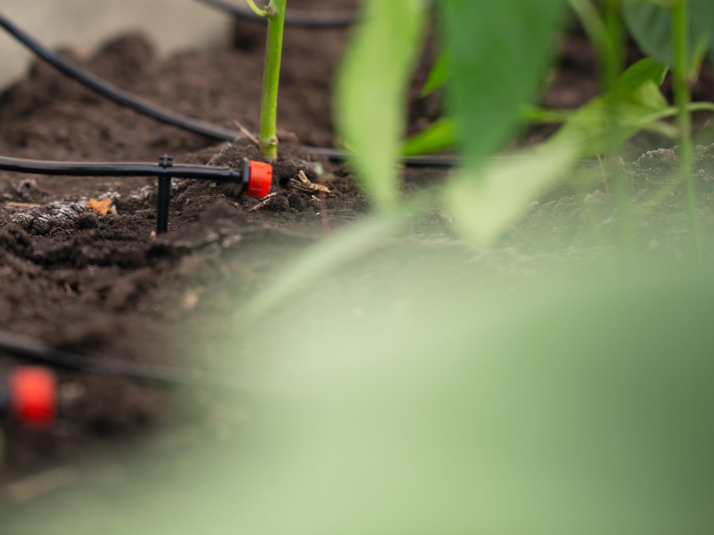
Input: How much distance separates the camera from the black dripper stake at (164, 194)? Report lengths in millimeters. Leave out the unit.
Output: 708
